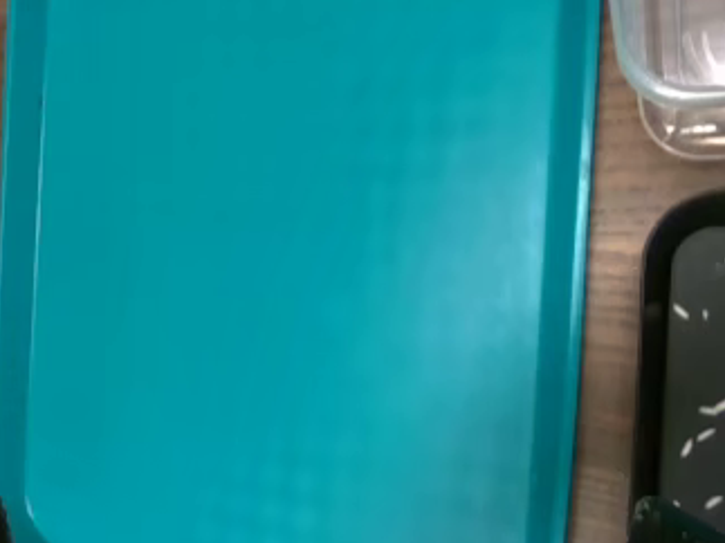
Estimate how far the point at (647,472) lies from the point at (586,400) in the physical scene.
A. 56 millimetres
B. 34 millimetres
B
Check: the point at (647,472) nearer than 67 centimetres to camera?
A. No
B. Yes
B
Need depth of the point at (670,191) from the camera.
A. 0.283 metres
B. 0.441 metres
A
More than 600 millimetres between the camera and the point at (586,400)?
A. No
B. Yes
A
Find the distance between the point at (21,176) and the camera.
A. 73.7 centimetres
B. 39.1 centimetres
B
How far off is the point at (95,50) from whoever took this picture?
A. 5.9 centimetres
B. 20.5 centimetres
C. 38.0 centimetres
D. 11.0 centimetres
C
